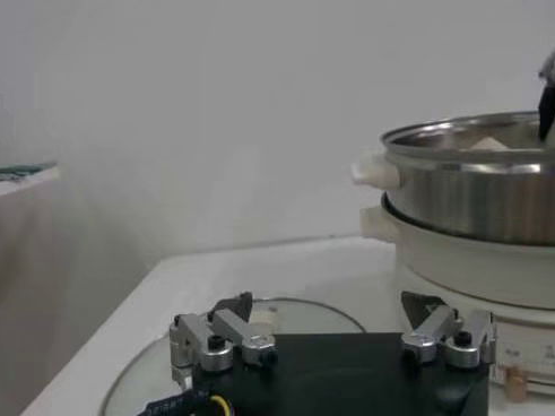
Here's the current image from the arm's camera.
Looking at this photo, what's the depth of the spot at pixel (127, 304)?
(A) 331 mm (B) 1072 mm (C) 1930 mm (D) 596 mm
D
The spot at pixel (170, 86) is it farther from camera than the steamer at pixel (520, 192)?
(A) Yes (B) No
A
How far is the spot at pixel (442, 23) from where the picture was taken?
(A) 367 mm (B) 599 mm (C) 1596 mm (D) 978 mm
B
Hey, which is nearer the camera, the spot at pixel (43, 219) or the spot at pixel (520, 381)?
(A) the spot at pixel (520, 381) (B) the spot at pixel (43, 219)
A
Can you tell how far the spot at pixel (182, 236) is from the camera?
(A) 441 mm (B) 758 mm (C) 1304 mm (D) 2244 mm
B
